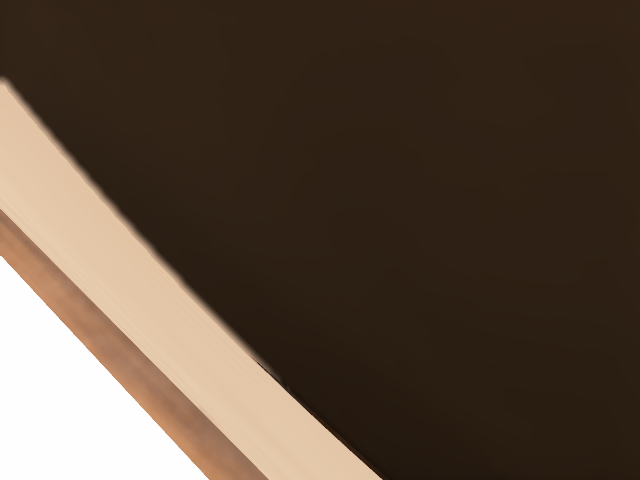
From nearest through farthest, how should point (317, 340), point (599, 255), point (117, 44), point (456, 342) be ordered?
point (599, 255) → point (456, 342) → point (117, 44) → point (317, 340)

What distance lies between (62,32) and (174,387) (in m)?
0.487

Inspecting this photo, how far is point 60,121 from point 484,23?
0.496m

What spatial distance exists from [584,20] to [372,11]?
5.5 cm

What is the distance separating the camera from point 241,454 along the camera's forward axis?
593 mm

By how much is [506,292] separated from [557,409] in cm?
7.2

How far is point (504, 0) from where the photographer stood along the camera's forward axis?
0.100 metres

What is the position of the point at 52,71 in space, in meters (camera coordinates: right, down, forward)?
(-0.224, -0.141, 0.376)

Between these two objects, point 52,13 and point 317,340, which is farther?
point 317,340

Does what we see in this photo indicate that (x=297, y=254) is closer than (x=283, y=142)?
No

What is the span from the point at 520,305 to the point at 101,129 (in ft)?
1.212

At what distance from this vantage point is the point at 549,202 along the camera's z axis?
128 mm

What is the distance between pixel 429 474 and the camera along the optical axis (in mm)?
423

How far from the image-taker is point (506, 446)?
261 mm

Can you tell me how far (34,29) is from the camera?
334 mm

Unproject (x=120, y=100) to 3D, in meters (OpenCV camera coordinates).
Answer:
(-0.139, -0.097, 0.311)

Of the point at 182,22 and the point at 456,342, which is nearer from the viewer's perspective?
the point at 182,22

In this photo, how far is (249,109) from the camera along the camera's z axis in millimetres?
204

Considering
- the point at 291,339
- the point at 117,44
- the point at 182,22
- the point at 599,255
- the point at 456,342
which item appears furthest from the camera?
the point at 291,339

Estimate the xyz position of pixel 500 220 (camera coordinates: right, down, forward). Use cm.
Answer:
(5.9, -0.6, 14.6)

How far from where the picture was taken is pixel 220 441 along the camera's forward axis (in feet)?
1.971

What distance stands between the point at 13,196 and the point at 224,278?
1.263 ft

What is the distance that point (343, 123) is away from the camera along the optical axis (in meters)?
0.166
